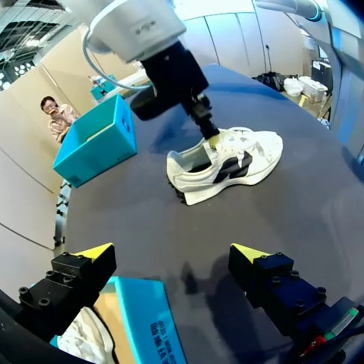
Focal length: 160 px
what is distance of the surface at (x=254, y=309) to the camera
1) 19.8 centimetres
2) 11.5 centimetres
Answer: 1)
By how much does the camera's distance to the shoe at (x=235, y=163) exceed its distance to the surface at (x=203, y=124)?
1) 10.2 centimetres
2) 5.9 centimetres
Answer: 2)
Which is at less depth: the surface at (x=237, y=160) or the surface at (x=88, y=108)?
1) the surface at (x=237, y=160)
2) the surface at (x=88, y=108)
Answer: 1)
From where this photo was taken, how far away is the surface at (x=110, y=112)?
1) 43.7 centimetres
2) 71.2 centimetres
Answer: 2)
Is the surface at (x=140, y=101) less than 41 centimetres away from where the picture was taken?
1) Yes
2) No
Answer: 1)
